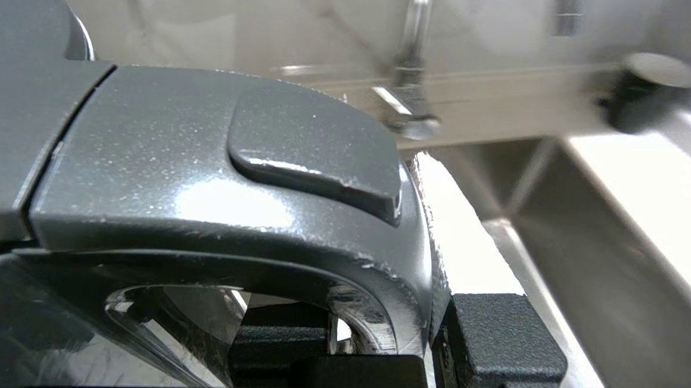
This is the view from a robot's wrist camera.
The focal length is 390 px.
(1) In this photo, does the spot at pixel column 547, row 106 lie less than 50 inches from the point the shot was taken from?
Options: Yes | No
Solution: Yes
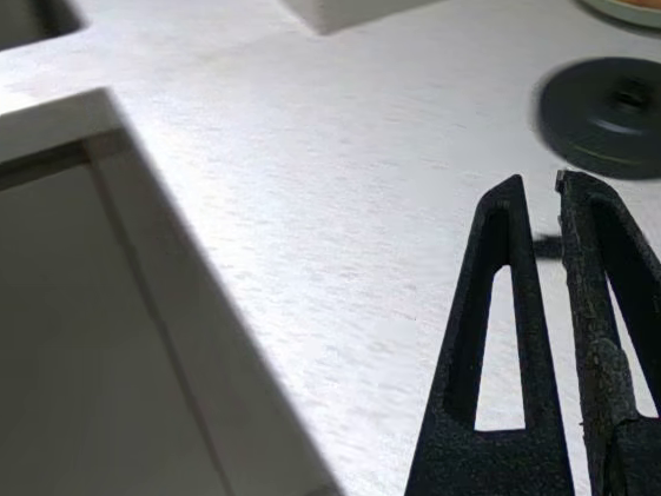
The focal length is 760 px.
(2) In this photo, does the spot at pixel column 633, row 134 lie less than 12 inches from the point the shot was taken from?
Options: Yes | No
Solution: No
